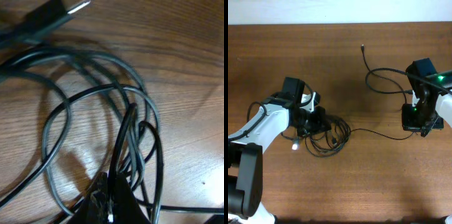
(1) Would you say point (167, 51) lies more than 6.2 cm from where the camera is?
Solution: yes
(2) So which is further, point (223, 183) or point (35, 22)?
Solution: point (223, 183)
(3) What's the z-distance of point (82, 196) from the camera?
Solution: 15.6 cm
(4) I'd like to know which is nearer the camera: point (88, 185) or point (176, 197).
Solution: point (88, 185)
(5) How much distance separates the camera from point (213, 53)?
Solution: 18.3 cm
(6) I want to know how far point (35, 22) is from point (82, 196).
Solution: 12.4 cm
